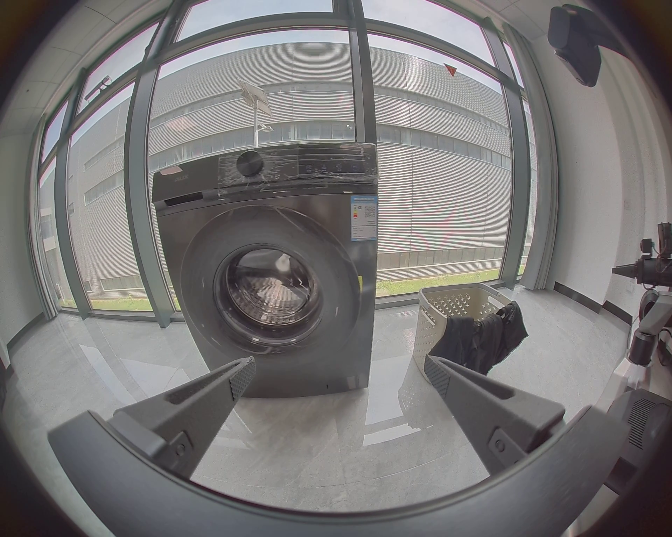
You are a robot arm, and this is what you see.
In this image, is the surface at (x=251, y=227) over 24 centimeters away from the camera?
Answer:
yes
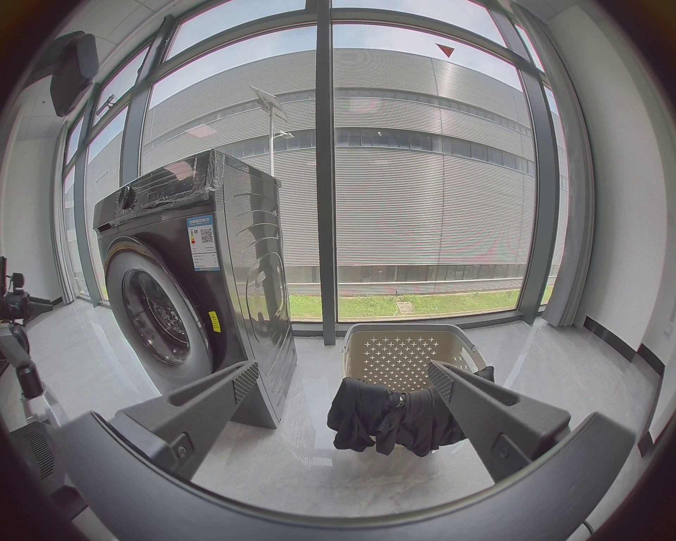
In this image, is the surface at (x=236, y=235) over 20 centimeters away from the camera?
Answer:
yes
